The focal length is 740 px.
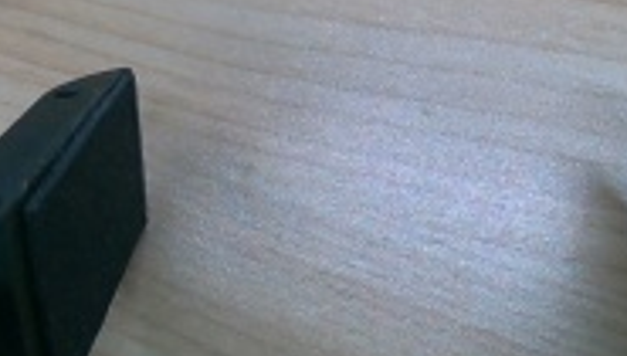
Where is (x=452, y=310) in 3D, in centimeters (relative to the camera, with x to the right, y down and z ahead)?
(1.8, 1.7, 9.9)

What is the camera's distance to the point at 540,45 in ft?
0.375

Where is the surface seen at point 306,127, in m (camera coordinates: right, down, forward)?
(-0.001, -0.008, 0.110)

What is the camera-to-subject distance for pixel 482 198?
105 mm

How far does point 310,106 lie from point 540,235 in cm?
3.8

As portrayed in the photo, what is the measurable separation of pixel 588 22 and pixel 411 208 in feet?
0.144

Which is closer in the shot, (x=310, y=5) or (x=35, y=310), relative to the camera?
(x=35, y=310)

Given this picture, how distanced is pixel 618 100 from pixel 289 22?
0.172 feet

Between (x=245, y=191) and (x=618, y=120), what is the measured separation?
0.185ft

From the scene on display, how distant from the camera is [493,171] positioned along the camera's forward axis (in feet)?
0.349

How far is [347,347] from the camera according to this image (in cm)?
9.8

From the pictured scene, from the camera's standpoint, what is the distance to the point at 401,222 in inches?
4.09

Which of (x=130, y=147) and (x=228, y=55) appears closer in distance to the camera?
(x=130, y=147)

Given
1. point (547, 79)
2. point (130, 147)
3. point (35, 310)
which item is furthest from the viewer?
point (547, 79)

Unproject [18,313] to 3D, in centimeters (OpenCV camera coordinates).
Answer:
(-2.5, 1.1, 6.4)

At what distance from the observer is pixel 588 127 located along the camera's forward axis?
4.28 inches

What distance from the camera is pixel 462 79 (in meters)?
0.112

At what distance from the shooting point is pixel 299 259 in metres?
0.103

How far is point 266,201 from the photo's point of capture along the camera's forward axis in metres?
0.106

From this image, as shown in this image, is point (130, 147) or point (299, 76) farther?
point (299, 76)

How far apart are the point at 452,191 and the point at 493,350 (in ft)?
0.073

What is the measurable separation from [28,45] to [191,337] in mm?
54

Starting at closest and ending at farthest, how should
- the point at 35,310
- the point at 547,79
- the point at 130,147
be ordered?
the point at 35,310 < the point at 130,147 < the point at 547,79
